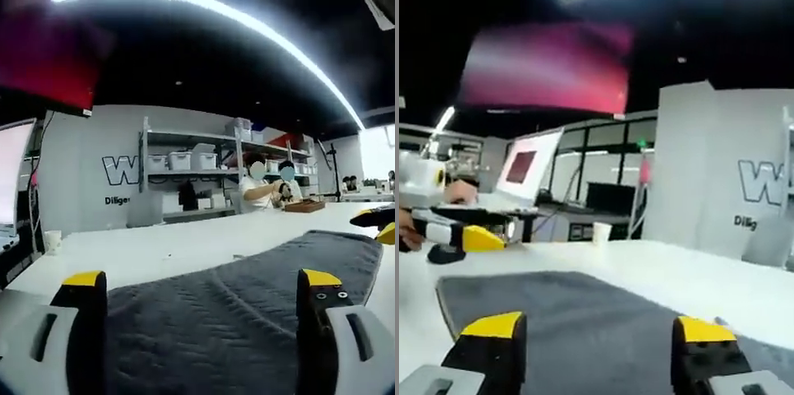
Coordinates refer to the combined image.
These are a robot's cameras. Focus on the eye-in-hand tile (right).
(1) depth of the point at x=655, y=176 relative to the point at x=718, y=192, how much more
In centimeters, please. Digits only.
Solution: 43.8
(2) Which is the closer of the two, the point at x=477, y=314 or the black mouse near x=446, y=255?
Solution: point at x=477, y=314
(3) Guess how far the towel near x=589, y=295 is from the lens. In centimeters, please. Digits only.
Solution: 42.6
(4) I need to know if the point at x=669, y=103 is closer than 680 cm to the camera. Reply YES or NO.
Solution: YES.
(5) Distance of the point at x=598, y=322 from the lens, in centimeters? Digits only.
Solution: 32.3
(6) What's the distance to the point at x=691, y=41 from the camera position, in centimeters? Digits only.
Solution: 204.0
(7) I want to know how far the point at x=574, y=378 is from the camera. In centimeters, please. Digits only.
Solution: 19.3
